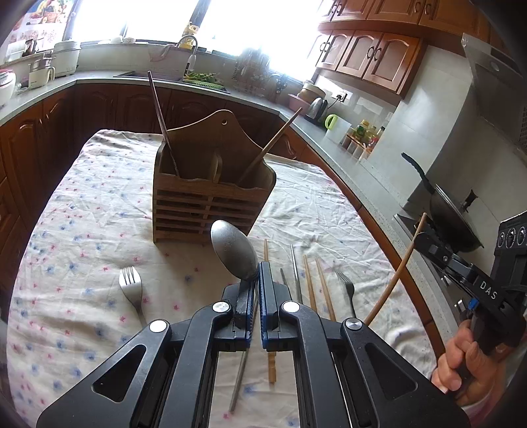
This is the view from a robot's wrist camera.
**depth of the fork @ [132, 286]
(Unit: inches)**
7.8 inches

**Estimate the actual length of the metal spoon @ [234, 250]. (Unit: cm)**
3.6 centimeters

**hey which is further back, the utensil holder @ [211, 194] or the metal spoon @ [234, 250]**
the utensil holder

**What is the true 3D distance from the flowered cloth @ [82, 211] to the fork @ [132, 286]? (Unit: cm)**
16.9 centimeters

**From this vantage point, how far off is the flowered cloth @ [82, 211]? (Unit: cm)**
24.4 centimeters

